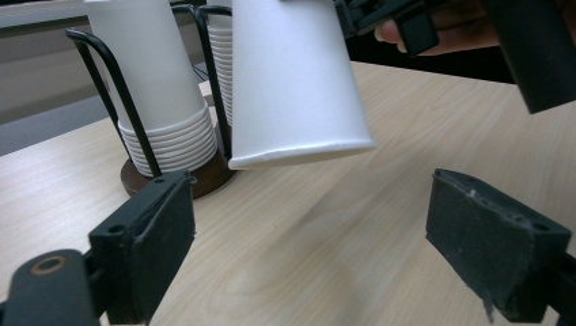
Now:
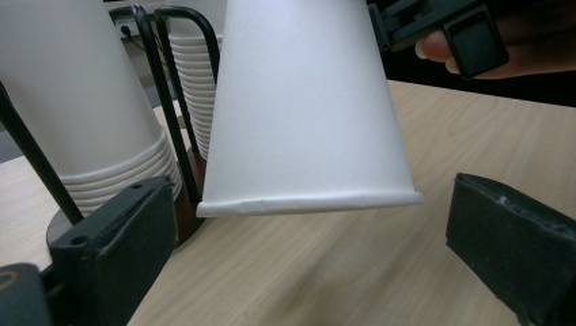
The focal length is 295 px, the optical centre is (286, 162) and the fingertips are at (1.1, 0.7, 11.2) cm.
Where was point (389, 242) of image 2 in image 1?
[377, 182]
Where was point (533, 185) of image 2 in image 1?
[490, 145]
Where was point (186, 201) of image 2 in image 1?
[222, 156]
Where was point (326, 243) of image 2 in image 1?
[330, 184]
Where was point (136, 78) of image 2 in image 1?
[188, 60]
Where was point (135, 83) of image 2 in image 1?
[187, 64]
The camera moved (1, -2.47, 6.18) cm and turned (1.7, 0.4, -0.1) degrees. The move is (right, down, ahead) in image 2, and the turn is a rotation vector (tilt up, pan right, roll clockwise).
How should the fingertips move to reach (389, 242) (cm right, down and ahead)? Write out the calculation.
Same point in image 1: (377, 182)
Lens distortion: small
Without the rotation = (377, 182) rotated by (-1.7, -0.4, 0.1) degrees = (375, 191)
Disparity in y = 191 − 242 = -51 px
Pixels from centre = 191 − 162 = 29 px
Depth = (focal length × move down − pixels from centre × move ahead) / disparity = (295 × (-2.47) − 29 × 6.18) / (-51) = (-728.65 − 179.22) / (-51) = -907.87 / (-51) = 17.8 cm
Right of the camera = (x − centre x) × depth / focal length = (389 − 286) × 17.8 / 295 = 6.2 cm
Down from the camera = (y − centre y) × depth / focal length = (242 − 162) × 17.8 / 295 = 4.8 cm
From the fingertips = (right, down, depth) − fingertips = (6.2, 4.8, 17.8) − (1.1, 0.7, 11.2) = (5.1, 4.1, 6.6) cm
Between the fingers? no
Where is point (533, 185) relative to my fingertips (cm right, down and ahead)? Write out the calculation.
Same point in image 1: (490, 145)
Lens distortion: small
Without the rotation = (490, 145) rotated by (-1.7, -0.4, 0.1) degrees = (487, 154)
Disparity in x = 487 − 533 = -46 px
Pixels from centre = 487 − 286 = 201 px
Depth = (focal length × move right − pixels from centre × move ahead) / disparity = (295 × 1 − 201 × 6.18) / (-46) = (295 − 1242.18) / (-46) = -947.18 / (-46) = 20.6 cm
Right of the camera ≈ 17.5 cm
Down from the camera ≈ 1.6 cm
From the fingertips = (right, down, depth) − fingertips = (17.5, 1.6, 20.6) − (1.1, 0.7, 11.2) = (16.4, 0.9, 9.4) cm
Between the fingers? no
